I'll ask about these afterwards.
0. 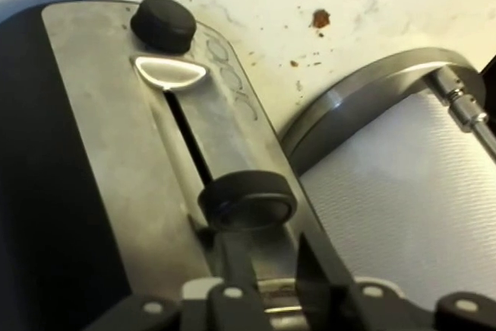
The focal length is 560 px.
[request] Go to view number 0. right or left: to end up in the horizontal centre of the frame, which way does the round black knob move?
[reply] right
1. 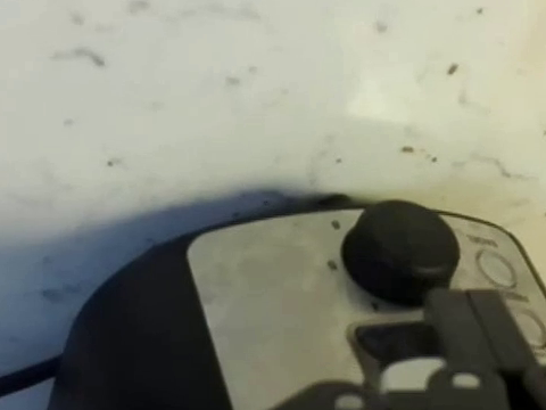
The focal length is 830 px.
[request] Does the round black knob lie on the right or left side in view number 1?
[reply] right
